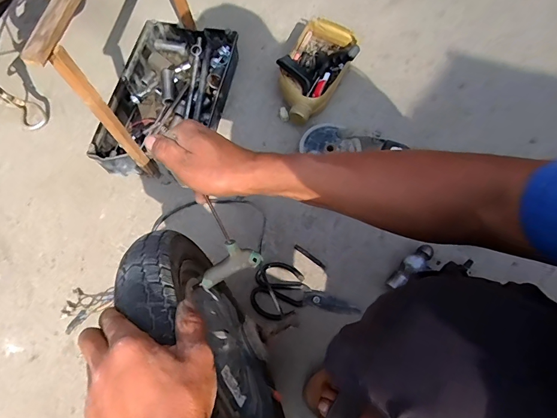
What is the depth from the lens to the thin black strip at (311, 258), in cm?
71.5
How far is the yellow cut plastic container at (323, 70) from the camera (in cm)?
82.2
